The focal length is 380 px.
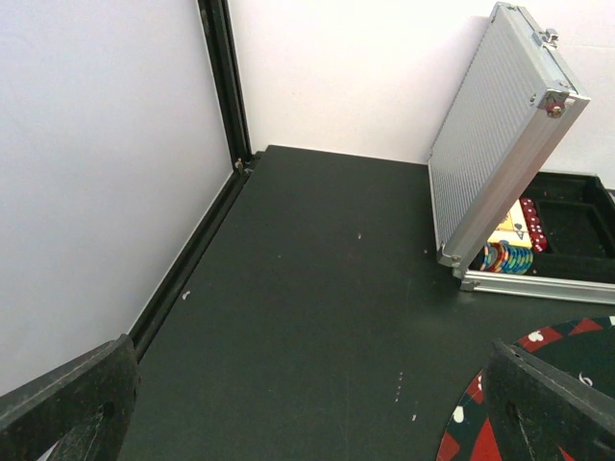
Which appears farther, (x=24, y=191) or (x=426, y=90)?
(x=426, y=90)

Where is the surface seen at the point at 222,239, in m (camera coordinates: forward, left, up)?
(0.499, 0.114, -0.009)

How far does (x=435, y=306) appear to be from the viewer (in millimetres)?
418

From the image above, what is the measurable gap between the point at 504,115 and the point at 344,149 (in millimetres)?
320

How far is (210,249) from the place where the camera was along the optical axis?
487mm

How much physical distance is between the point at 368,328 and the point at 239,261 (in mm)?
178

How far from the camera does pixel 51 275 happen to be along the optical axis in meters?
0.338

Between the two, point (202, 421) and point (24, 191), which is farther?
point (202, 421)

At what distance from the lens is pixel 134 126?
0.412 meters

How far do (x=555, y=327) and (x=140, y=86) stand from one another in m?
0.518

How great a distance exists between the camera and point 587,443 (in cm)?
6.1

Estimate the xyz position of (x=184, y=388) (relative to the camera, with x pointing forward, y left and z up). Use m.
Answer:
(0.362, 0.121, -0.150)

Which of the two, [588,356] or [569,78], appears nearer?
[569,78]

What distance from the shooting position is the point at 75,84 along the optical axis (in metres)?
0.331

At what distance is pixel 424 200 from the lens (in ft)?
1.785

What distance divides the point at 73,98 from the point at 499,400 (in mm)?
386

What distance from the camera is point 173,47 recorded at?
0.456 metres

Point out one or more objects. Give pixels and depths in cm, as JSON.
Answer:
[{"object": "silver case", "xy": [500, 144], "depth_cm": 32.0}]
